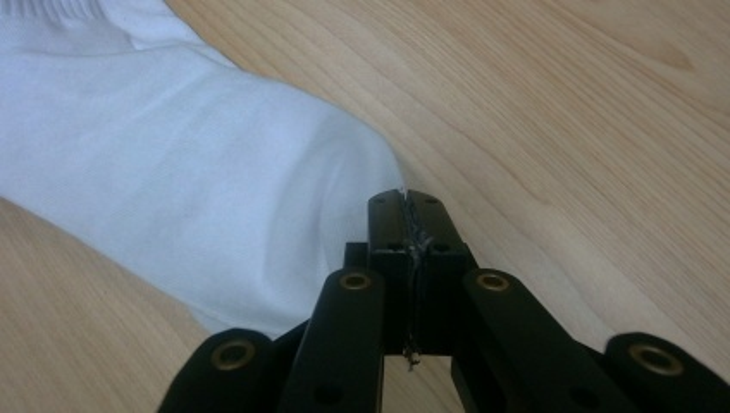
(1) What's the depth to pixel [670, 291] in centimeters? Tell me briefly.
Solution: I'd estimate 14.5 centimetres.
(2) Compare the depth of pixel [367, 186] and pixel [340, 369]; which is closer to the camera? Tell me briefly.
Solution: Pretty sure it's pixel [340, 369].
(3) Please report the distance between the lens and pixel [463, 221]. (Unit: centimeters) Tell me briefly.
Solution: I'd say 14.9 centimetres.
